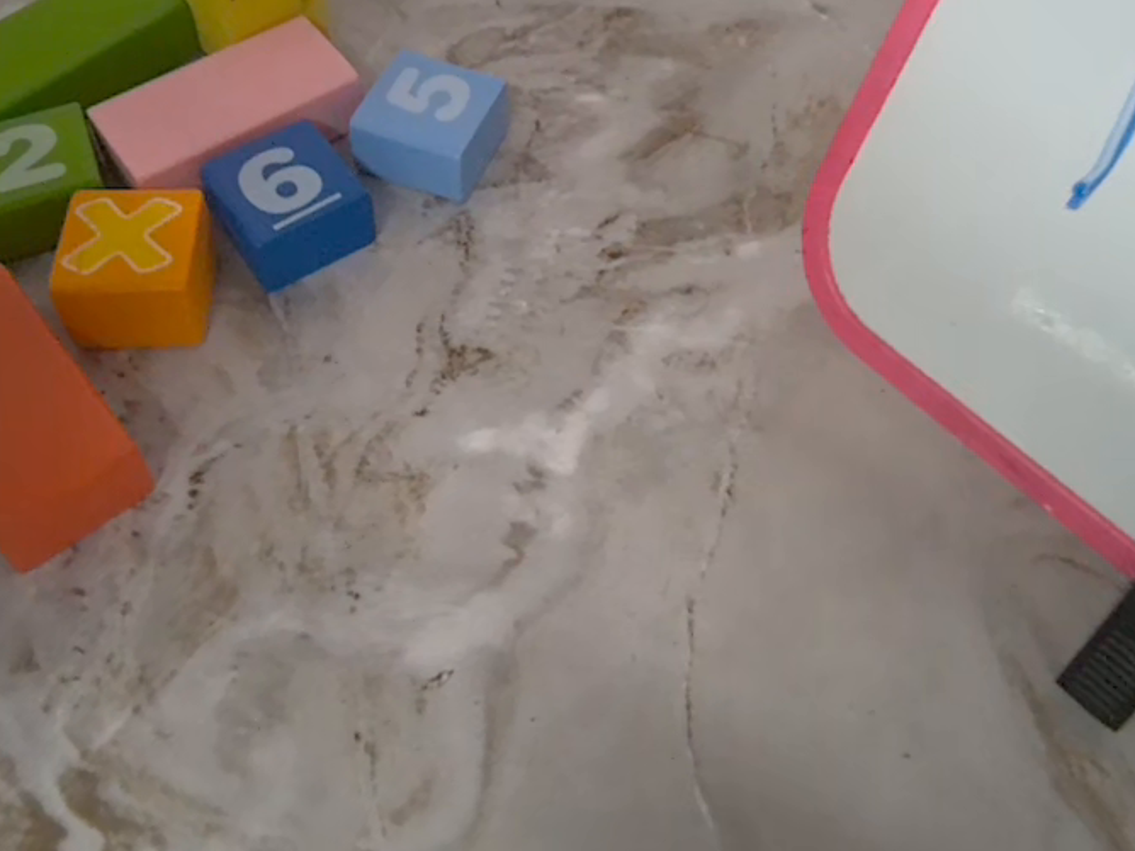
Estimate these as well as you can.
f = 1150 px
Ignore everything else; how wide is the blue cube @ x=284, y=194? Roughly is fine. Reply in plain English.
3 cm or so.
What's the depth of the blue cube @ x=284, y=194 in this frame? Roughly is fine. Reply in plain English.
That's 26 cm.
